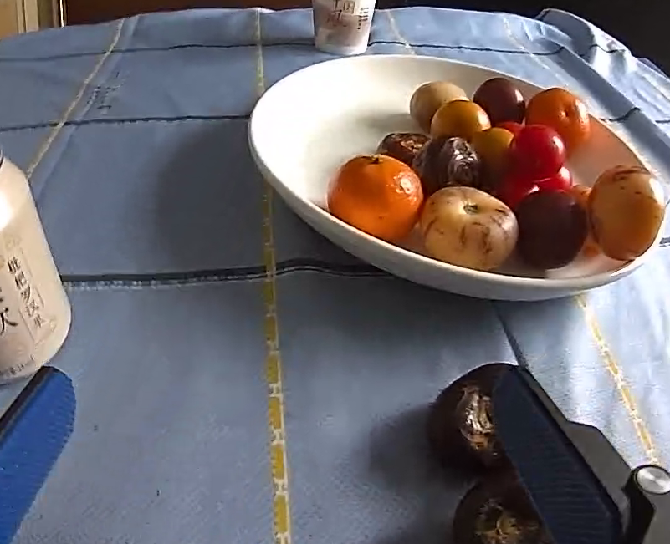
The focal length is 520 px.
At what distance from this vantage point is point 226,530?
156 mm

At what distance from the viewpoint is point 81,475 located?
16.2 centimetres

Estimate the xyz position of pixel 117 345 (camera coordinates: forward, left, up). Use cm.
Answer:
(20.7, 9.3, -3.3)

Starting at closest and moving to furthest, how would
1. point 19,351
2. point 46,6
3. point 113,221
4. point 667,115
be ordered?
point 19,351 < point 113,221 < point 667,115 < point 46,6

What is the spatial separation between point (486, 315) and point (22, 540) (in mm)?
218

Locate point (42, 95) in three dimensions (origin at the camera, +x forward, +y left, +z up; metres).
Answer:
(0.378, 0.255, 0.152)

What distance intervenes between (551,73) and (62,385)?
21.69 inches

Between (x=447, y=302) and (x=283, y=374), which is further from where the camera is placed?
(x=447, y=302)

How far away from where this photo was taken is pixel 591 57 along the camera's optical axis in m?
0.525

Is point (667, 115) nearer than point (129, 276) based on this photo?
No

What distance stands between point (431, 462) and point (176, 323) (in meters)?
0.123

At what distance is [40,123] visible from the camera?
1.121 ft

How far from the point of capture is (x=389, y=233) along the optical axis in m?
0.236

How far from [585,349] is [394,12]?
47.8cm

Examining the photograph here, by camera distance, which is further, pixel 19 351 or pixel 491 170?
pixel 491 170

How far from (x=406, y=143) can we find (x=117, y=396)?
204 millimetres

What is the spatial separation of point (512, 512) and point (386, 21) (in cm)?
53.9

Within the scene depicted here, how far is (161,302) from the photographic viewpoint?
0.747ft

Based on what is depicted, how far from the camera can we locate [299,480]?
17.3 centimetres

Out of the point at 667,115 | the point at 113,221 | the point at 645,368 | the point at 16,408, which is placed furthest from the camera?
the point at 667,115

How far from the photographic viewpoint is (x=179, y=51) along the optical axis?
461mm

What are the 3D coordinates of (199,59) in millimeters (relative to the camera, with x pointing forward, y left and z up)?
(445, 126, 200)

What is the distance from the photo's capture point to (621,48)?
55.9 cm
